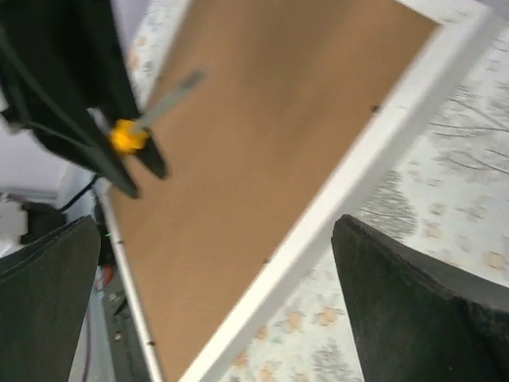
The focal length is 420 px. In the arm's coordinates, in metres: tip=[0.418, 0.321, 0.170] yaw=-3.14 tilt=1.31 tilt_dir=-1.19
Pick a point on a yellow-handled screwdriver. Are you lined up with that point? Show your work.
Yellow-handled screwdriver: at (128, 135)
Going straight down, the gripper lands at: (452, 239)
Offset right in the image ≈ -0.096 m
Offset up in the image ≈ 0.059 m
Image right, in the arm's axes = (cos(yaw), sin(yaw)) = (cos(-3.14), sin(-3.14)) = (-1.000, -0.002)
Image up, in the arm's axes = (-sin(yaw), cos(yaw)) = (0.002, -1.000)
Move = offset right · image right + offset up · image up = -0.096 · (-1.000, -0.002) + 0.059 · (0.002, -1.000) = (0.096, -0.059) m
Goal = tip + move = (0.418, 0.321) + (0.096, -0.059) = (0.514, 0.262) m
Distance to move = √(0.096² + (-0.059)²) = 0.113 m
Lined up (within 0.02 m)? 0.113 ≥ 0.02, so no
